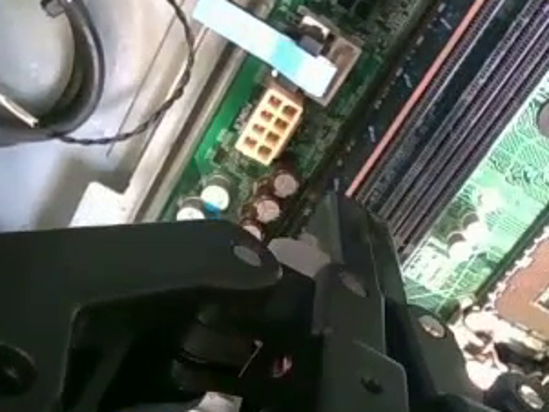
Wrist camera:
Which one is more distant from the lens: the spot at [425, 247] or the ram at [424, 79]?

The spot at [425, 247].

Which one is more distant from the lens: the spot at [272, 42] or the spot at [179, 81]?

The spot at [179, 81].

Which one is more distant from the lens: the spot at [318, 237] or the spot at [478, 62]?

The spot at [478, 62].

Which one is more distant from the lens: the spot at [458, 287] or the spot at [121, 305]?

The spot at [458, 287].

